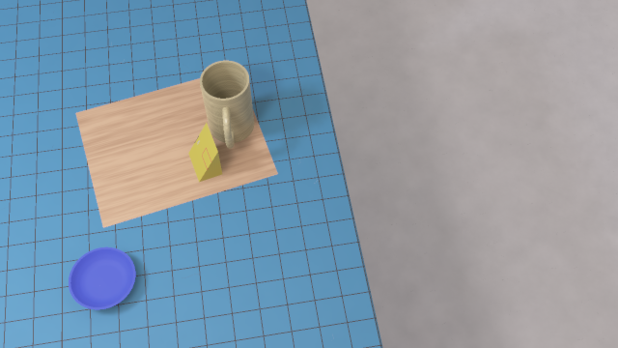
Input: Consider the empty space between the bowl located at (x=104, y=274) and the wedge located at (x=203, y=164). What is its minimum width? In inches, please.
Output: ~5.8 inches
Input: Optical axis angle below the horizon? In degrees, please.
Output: ~60 degrees
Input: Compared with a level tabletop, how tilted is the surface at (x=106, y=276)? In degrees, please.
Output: ~0 degrees
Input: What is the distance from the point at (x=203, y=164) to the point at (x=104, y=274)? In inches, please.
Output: ~7.8 inches
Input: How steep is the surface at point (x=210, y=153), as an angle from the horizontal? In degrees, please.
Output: ~61 degrees
